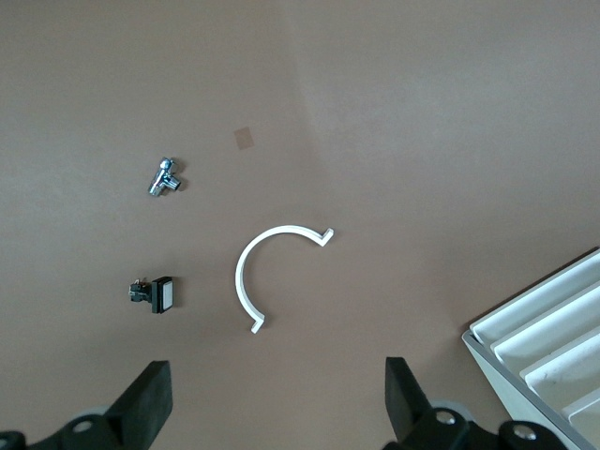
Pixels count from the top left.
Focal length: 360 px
Q1. Report fingertip-to-white curved clip range.
A1. 385 millimetres

